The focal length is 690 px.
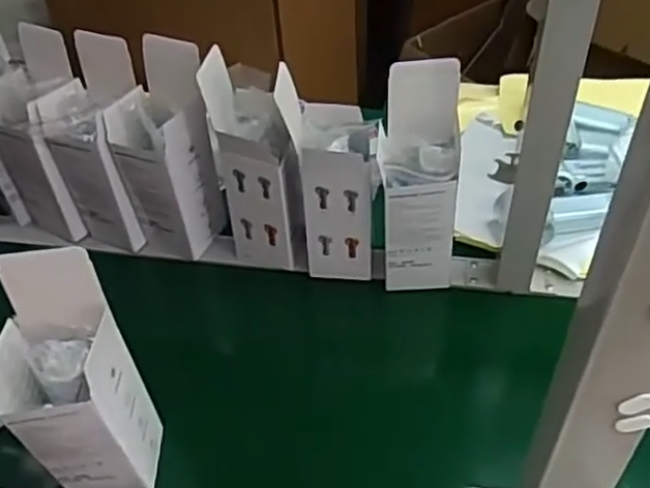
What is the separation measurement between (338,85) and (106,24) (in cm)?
42.2

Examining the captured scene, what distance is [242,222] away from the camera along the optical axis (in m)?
0.774

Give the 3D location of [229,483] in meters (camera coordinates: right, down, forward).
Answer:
(-0.133, 0.334, 0.958)

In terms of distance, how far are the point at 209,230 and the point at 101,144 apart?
0.163 m

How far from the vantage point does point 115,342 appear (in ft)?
1.800

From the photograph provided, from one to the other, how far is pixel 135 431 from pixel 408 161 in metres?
0.361

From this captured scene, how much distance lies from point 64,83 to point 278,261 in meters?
0.310

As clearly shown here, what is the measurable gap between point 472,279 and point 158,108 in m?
0.397

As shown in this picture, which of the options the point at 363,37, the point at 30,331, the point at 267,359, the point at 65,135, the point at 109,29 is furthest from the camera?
the point at 363,37

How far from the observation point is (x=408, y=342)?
86.8cm

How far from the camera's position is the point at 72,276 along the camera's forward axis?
51.9cm

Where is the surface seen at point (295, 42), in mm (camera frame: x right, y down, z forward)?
(-51, -351, 1197)

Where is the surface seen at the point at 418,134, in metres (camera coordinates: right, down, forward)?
(0.092, -0.108, 0.677)

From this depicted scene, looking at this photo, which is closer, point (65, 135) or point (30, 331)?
point (30, 331)

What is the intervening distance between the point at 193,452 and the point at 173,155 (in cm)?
45.1

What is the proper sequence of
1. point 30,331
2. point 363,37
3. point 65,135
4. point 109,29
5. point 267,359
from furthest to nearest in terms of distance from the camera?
point 363,37, point 109,29, point 267,359, point 65,135, point 30,331

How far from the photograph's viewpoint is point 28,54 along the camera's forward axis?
762mm

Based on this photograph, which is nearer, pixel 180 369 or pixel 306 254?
pixel 306 254

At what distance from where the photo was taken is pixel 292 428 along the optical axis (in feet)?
3.071

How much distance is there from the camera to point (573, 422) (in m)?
0.329

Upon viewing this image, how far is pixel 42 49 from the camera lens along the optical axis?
0.745 meters

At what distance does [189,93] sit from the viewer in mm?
715

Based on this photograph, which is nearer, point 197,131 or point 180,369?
point 197,131
